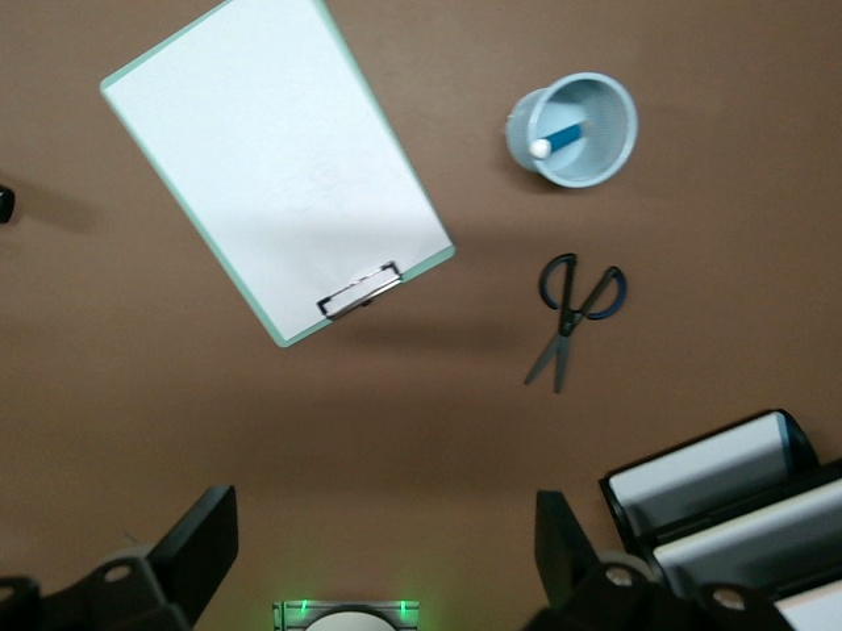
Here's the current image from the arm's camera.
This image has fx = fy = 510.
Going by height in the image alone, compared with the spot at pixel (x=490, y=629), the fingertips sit higher.
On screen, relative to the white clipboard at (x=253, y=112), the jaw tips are lower.
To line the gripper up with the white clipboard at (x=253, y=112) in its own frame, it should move 6.0 inches left and 8.6 inches up.
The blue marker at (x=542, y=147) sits 12.7 inches from the gripper's fingertips.
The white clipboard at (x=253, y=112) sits 17.5 inches from the gripper's fingertips.
